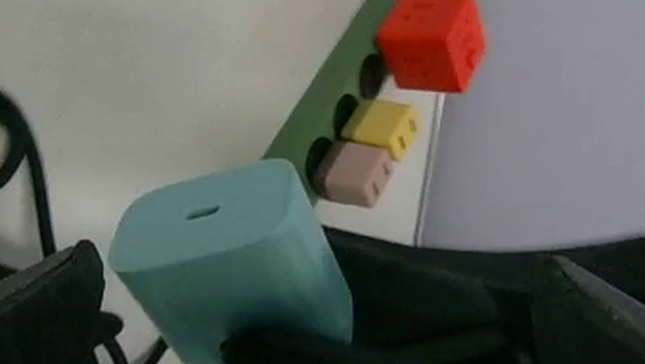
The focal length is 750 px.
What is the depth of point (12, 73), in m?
0.354
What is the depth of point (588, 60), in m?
0.783
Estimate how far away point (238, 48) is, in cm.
49.4
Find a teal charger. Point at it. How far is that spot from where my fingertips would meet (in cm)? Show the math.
Where the fingertips would meet: pixel (315, 268), depth ≈ 14.9 cm
Teal charger: pixel (222, 255), depth ≈ 15.2 cm
Forward = object depth - fingertip depth = 15.2 - 14.9 = 0.3 cm
Right of the fingertips ≈ -1.9 cm
Down from the fingertips ≈ -0.2 cm
Distance = √(forward² + right² + down²) = √(0.3² + (-1.9)² + (-0.2)²) = 1.9 cm
